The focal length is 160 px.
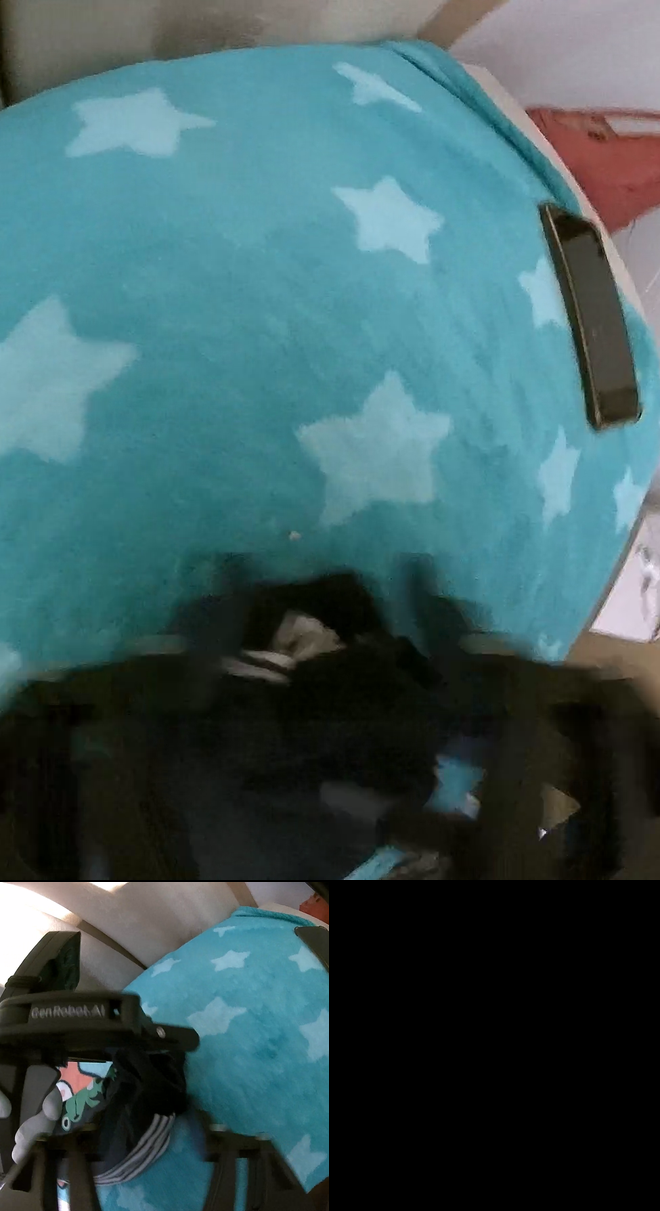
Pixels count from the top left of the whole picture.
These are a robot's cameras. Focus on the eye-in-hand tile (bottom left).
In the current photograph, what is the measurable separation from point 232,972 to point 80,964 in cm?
30.8

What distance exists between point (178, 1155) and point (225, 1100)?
0.069 meters

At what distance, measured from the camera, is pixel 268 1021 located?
0.128m

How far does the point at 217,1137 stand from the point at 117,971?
373mm

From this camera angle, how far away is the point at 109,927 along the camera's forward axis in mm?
242

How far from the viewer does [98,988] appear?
346 millimetres

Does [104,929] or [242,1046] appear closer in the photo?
[242,1046]

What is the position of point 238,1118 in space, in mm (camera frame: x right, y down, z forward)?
(63, 59, 109)

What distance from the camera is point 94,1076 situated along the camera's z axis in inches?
10.23

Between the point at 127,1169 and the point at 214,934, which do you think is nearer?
the point at 127,1169

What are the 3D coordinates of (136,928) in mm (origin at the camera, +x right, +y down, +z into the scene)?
(-55, -261, 265)

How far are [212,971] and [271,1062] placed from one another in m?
0.155

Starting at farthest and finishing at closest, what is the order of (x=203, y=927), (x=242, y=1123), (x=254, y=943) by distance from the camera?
(x=203, y=927), (x=254, y=943), (x=242, y=1123)

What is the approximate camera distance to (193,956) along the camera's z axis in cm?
24.9

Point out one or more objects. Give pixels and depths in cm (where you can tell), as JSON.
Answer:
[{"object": "grey striped waistband", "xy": [141, 1150], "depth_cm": 12.0}, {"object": "turquoise star blanket", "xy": [268, 1044], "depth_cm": 12.1}, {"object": "pants", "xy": [144, 1109]}]

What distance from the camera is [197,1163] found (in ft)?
0.357

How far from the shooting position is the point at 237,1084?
12.4 centimetres

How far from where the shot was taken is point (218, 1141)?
65mm
